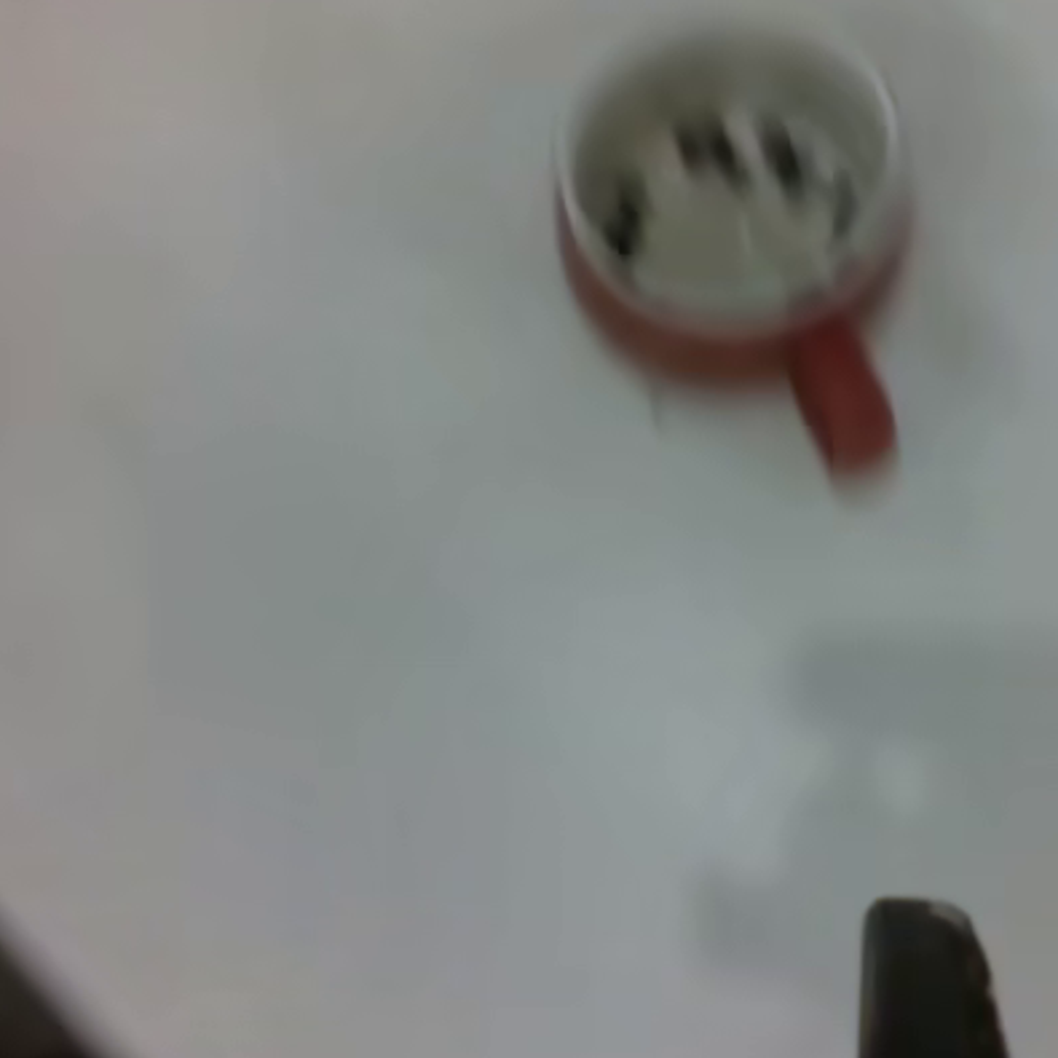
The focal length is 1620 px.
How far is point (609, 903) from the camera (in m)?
0.457
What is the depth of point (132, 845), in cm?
46.5
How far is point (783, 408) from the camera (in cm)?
46.0
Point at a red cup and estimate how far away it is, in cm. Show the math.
Location: (778, 325)
Edges: (720, 384), (744, 29)
Apparent span = √((744 - 720)² + (384 - 29)²) = 356 px
Actual span ≈ 9.4 cm
Depth = focal length · actual span / apparent span = 1620 · 9.4 / 356 = 42.8 cm
